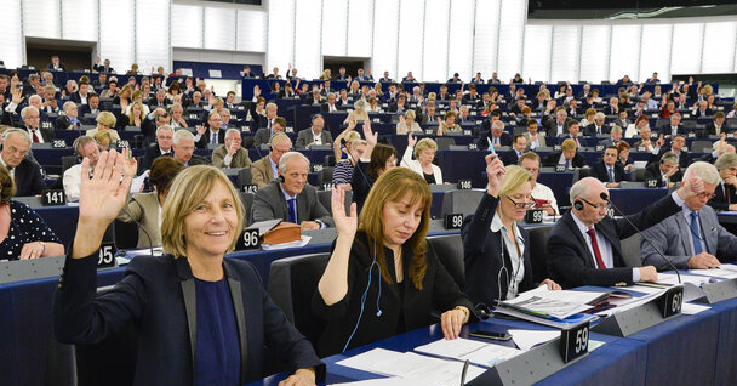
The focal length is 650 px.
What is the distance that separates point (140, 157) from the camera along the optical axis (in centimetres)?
735

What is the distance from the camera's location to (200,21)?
2087 centimetres

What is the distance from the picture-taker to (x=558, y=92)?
61.0 ft

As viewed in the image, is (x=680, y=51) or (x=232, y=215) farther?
(x=680, y=51)

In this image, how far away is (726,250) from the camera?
12.8 feet

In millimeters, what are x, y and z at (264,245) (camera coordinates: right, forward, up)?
(-539, 3371, -274)

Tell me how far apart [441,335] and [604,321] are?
51 centimetres

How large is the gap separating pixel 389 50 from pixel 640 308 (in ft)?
69.9

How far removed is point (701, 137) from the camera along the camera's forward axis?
1252 cm

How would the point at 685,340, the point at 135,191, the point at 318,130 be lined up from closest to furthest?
the point at 685,340, the point at 135,191, the point at 318,130

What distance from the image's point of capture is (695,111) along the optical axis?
15.4 metres

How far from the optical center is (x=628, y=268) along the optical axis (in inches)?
111

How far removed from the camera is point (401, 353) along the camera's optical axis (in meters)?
1.76

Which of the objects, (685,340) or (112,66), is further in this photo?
(112,66)

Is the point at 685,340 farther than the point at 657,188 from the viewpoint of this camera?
No

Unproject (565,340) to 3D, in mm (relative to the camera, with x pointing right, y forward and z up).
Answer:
(508, 1682, -380)

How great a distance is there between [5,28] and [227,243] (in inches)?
767

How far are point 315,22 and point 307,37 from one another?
56 cm

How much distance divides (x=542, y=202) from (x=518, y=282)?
273 cm

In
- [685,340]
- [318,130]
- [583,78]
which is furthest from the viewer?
[583,78]

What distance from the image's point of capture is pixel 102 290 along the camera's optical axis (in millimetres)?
1651

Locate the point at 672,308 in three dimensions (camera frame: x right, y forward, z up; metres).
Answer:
(1.02, 2.19, -0.39)

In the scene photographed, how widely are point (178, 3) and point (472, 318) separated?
20.5 m
